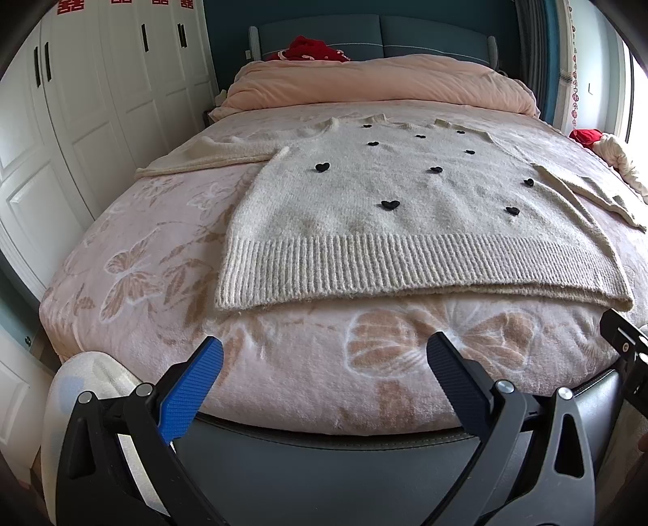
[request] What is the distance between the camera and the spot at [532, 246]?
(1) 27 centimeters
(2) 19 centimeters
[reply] (2) 19 centimeters
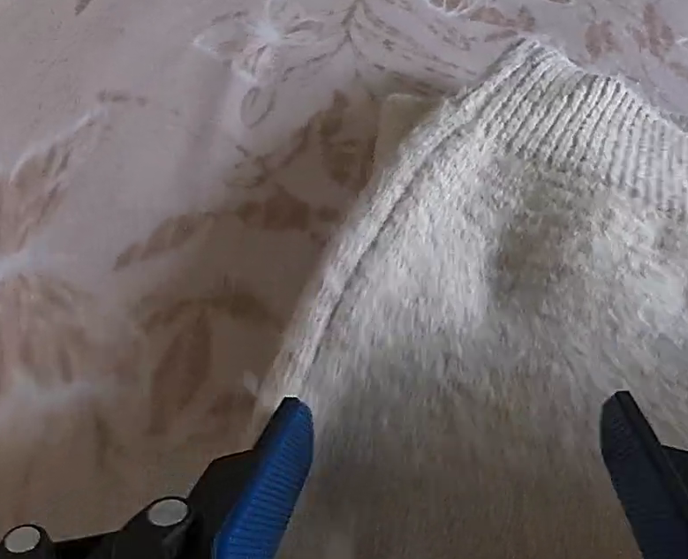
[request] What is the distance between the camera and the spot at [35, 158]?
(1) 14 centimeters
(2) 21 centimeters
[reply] (2) 21 centimeters
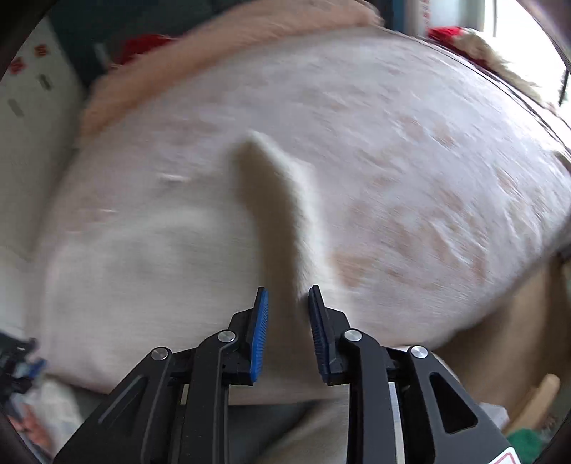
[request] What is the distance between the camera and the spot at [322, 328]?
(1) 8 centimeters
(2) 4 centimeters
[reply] (1) 8 centimeters
